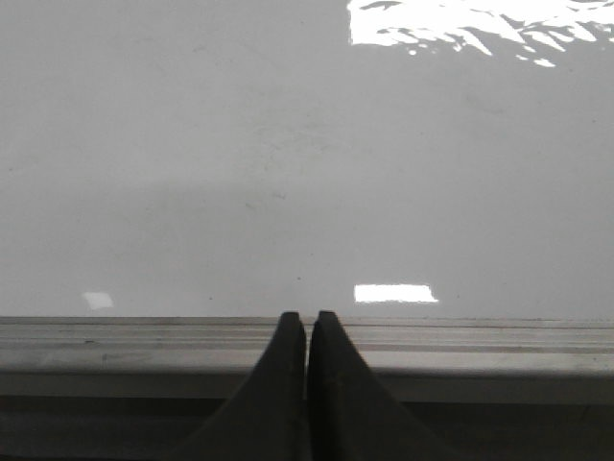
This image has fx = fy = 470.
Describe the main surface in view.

It is a smooth, pale grey-white, board-like surface with bright reflections and a lighter-and-darker banded edge along the bottom.

Give me the depth of the whiteboard near column 287, row 163.

19.2 centimetres

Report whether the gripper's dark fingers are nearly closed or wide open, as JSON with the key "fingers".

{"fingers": "nearly closed"}

dist the point at column 282, row 200 to the whiteboard near column 287, row 163?

1.5 centimetres

From this vantage point, how far off is the point at column 570, row 112?

18.5 centimetres

What is the distance between the camera and the point at column 282, row 200?

19.0 centimetres

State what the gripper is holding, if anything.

The gripper doesn't appear to be holding anything.

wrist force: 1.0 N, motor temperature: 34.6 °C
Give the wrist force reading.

The wrist force reading is 1.0 N.

